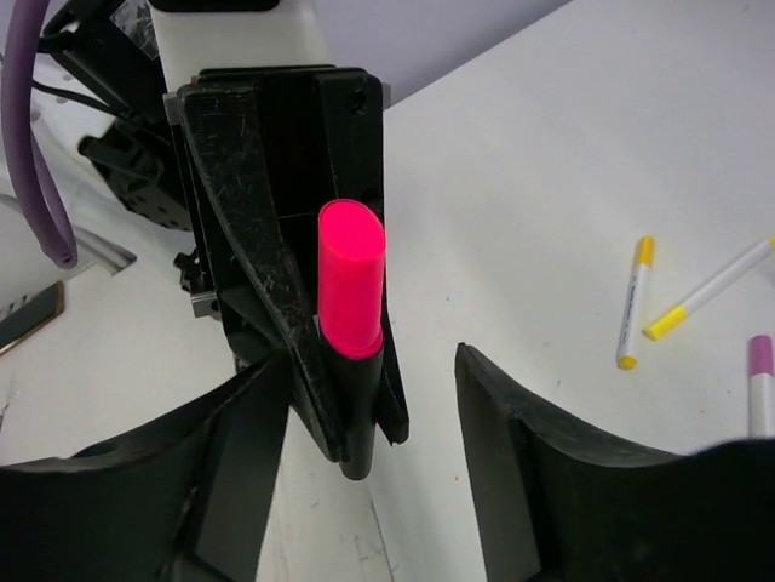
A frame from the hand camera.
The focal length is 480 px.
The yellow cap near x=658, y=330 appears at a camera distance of 37.2cm.
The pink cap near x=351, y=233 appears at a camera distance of 11.2cm.
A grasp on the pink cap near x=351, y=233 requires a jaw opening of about 1.6cm.
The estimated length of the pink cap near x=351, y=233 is 4.3cm.
